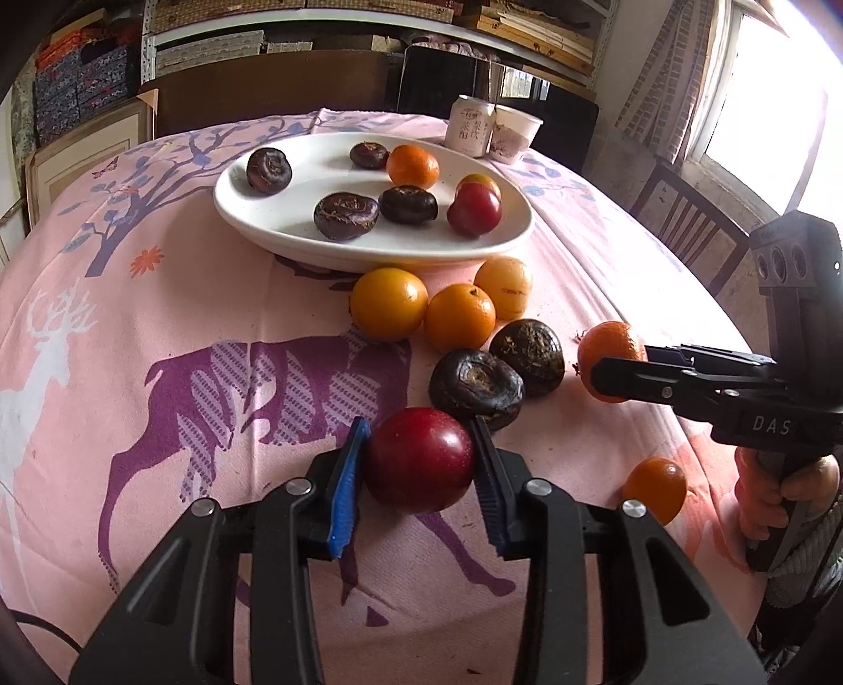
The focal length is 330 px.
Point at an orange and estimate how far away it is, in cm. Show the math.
Position in the image: (461, 312)
Edges: (425, 321), (494, 312)
Size in pixels = sqrt((494 - 425)**2 + (321 - 312)**2) = 70 px
Actual size ~ 3.4 cm
Depth = focal length * actual size / size in pixels = 330 * 3.4 / 70 = 16.0 cm
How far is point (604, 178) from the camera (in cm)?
123.1
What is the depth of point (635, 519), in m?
0.059
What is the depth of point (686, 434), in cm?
15.9
